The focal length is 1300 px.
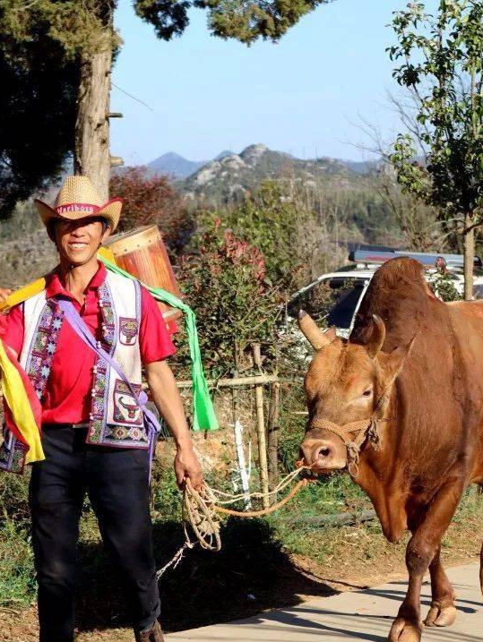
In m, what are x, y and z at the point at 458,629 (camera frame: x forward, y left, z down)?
(7.65, -1.28, 1.83)

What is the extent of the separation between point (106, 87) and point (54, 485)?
1188cm

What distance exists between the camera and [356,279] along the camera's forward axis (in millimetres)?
17010

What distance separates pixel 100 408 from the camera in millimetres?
5638

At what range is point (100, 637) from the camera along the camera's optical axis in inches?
304

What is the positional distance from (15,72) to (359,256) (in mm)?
8212

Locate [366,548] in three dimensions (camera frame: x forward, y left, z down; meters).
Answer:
(10.24, -0.98, 1.80)

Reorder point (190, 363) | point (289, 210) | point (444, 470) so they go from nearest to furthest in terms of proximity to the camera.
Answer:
point (444, 470)
point (190, 363)
point (289, 210)

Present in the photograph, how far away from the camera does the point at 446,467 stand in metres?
7.44

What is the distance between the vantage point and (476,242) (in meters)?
27.5

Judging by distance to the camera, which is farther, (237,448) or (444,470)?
(237,448)

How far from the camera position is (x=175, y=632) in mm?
7686

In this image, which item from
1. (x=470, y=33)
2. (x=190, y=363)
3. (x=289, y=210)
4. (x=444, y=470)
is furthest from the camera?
(x=289, y=210)

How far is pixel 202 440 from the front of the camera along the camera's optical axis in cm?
1096

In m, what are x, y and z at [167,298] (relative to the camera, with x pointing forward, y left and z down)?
(6.67, 0.38, -0.11)

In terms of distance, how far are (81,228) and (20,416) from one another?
88 centimetres

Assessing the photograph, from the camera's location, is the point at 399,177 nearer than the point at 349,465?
No

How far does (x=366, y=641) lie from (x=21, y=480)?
2576 millimetres

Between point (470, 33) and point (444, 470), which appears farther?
point (470, 33)

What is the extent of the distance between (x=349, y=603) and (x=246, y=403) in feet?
7.22

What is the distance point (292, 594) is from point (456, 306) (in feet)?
7.49

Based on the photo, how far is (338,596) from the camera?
8634 millimetres

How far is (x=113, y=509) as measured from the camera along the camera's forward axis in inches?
226
